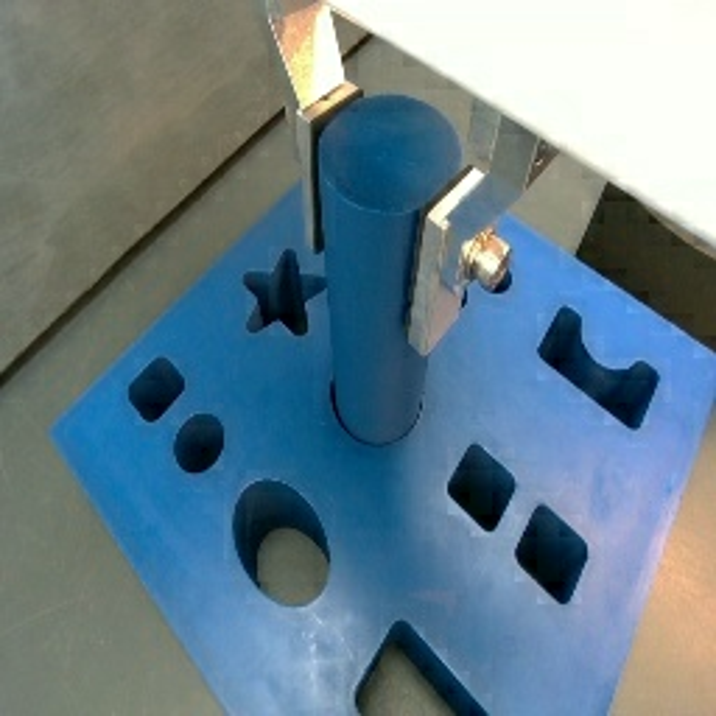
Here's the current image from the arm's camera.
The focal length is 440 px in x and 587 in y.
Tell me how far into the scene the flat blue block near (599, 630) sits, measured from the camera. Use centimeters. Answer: ~15.9 cm.
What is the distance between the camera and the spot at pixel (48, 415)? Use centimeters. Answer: ~26.1 cm.
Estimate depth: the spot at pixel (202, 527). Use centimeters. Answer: ~17.9 cm.
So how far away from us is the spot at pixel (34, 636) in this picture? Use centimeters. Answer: ~20.9 cm.
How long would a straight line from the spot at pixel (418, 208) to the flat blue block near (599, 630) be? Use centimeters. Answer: ~13.6 cm.
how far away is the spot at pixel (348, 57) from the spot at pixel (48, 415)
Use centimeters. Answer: ~34.6 cm.
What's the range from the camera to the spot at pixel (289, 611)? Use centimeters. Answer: ~16.5 cm.
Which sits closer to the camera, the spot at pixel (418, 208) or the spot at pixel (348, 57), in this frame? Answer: The spot at pixel (418, 208).
